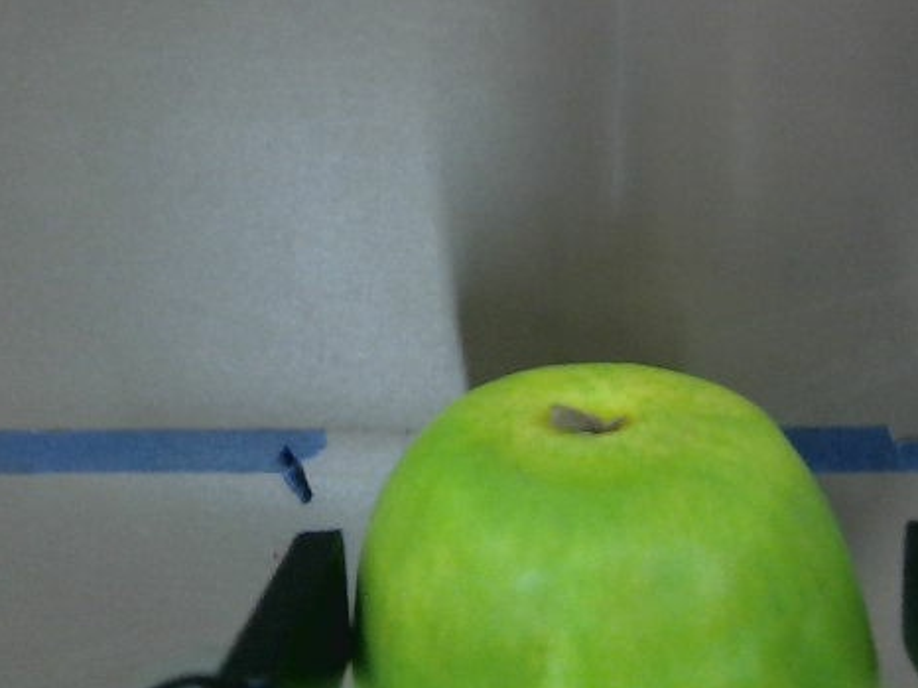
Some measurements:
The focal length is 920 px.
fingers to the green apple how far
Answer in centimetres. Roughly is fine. Distance is 4 cm.
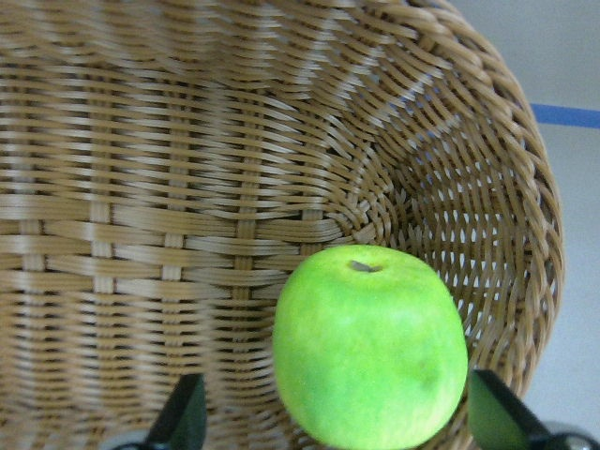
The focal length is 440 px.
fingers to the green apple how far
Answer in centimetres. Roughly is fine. Distance is 2 cm.
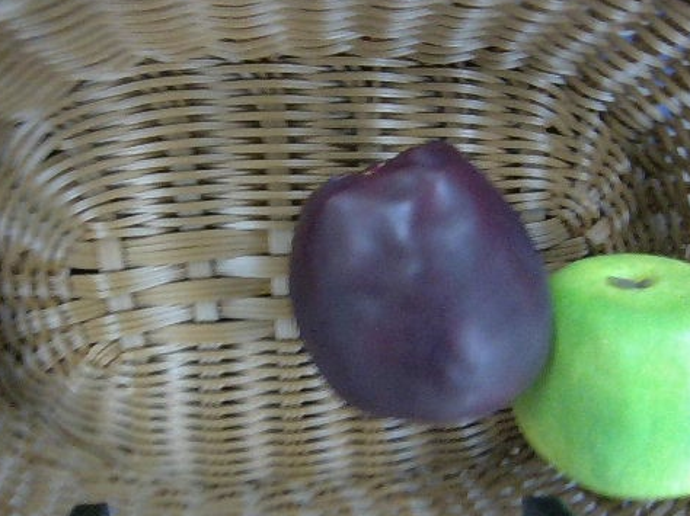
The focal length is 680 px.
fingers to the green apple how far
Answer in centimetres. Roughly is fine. Distance is 12 cm.
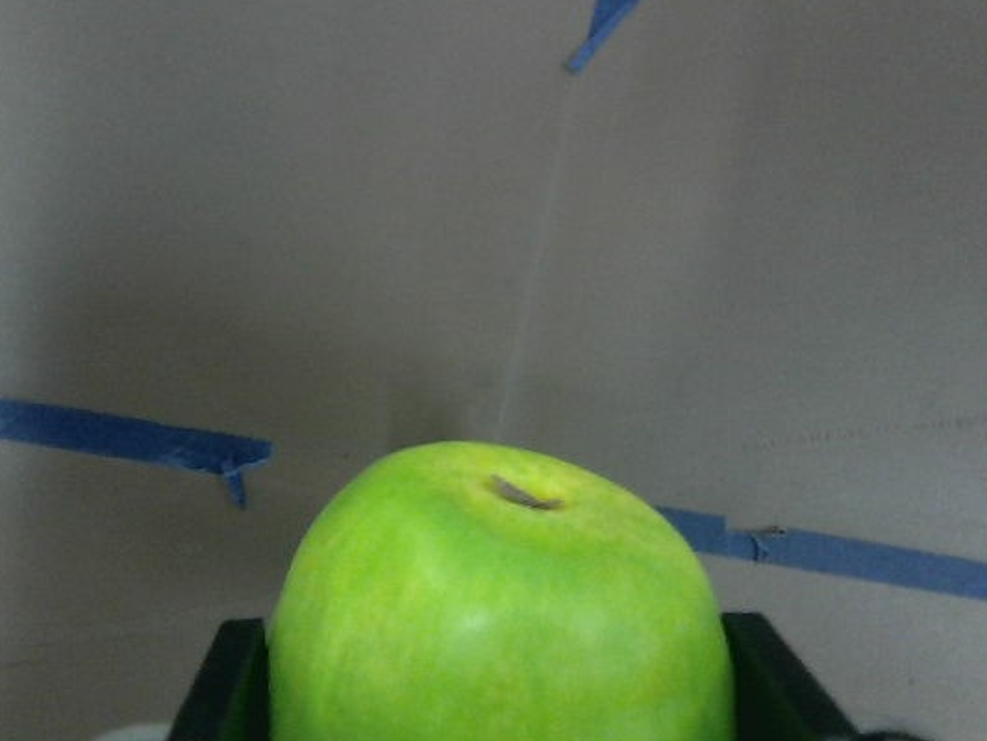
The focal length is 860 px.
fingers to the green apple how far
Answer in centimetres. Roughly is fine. Distance is 3 cm.
